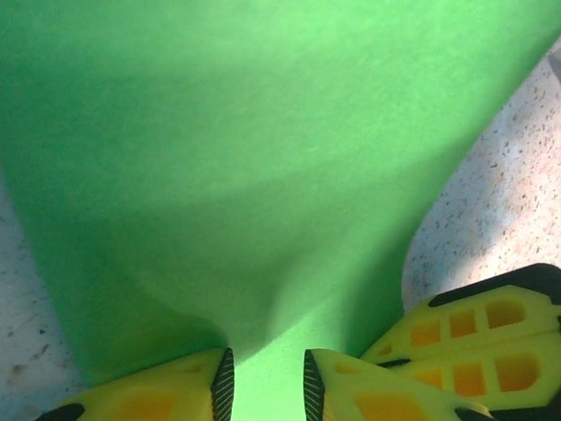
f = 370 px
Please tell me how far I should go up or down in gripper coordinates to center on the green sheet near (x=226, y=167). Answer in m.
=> Go 0.05 m up.
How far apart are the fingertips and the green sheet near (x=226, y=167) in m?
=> 0.05 m from the fingertips.
